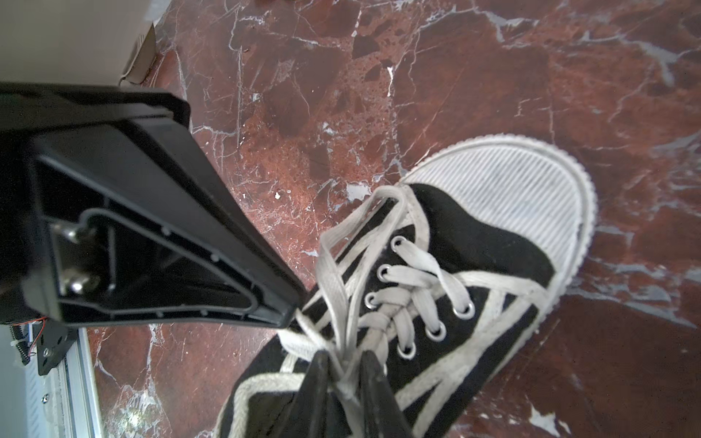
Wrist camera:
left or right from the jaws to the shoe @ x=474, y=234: right
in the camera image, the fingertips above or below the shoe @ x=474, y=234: below
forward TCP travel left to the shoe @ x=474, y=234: 3.9 cm
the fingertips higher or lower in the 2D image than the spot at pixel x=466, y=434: higher
